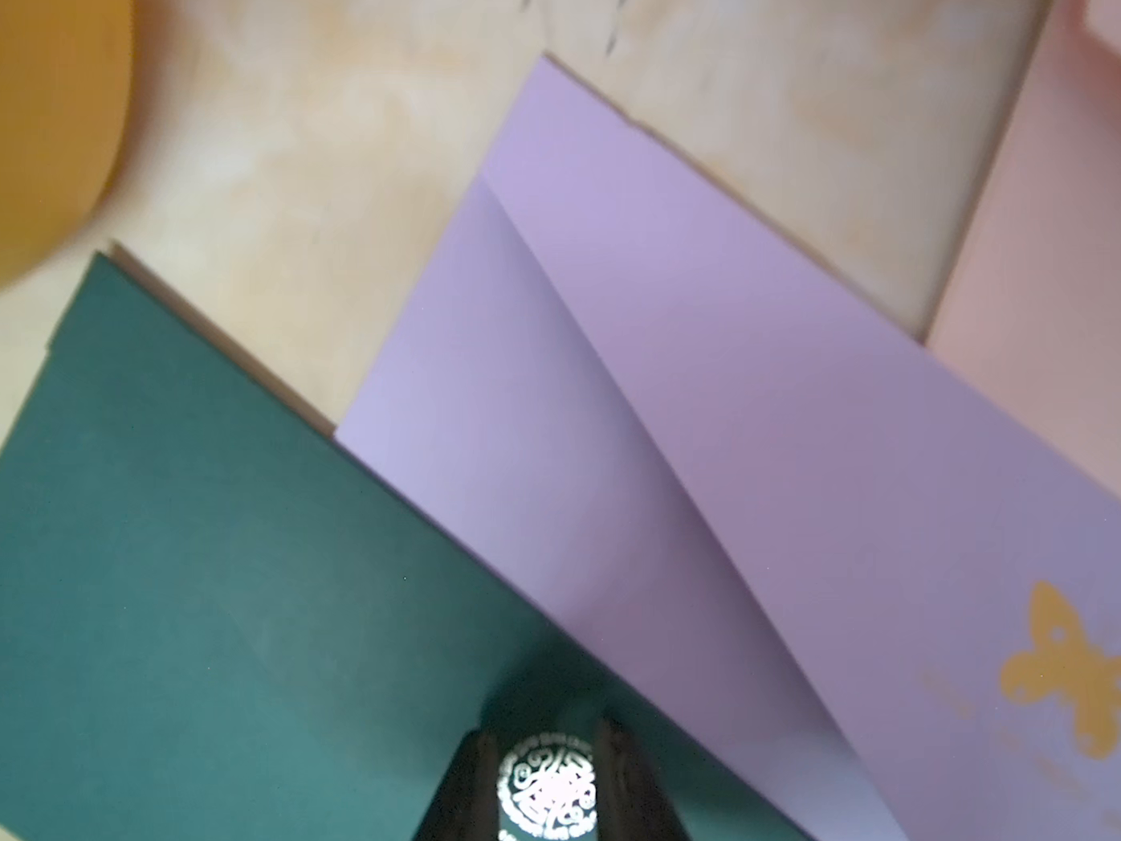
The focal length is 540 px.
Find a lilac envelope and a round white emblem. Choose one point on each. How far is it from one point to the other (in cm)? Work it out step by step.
Lilac envelope: at (1081, 664), depth ≈ 8.5 cm
Round white emblem: at (545, 785), depth ≈ 8.8 cm
Difference in the image plane ≈ 8.7 cm
Depth difference = 8.8 − 8.5 = 0.3 cm
Straight-line distance = √(difference in the image plane² + depth difference²) = √(8.7² + 0.3²) = 8.7 cm
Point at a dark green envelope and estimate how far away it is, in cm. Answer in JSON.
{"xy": [208, 658], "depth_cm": 10.0}
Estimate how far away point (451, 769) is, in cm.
8.2
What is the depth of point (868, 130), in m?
0.075
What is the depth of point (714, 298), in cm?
7.9
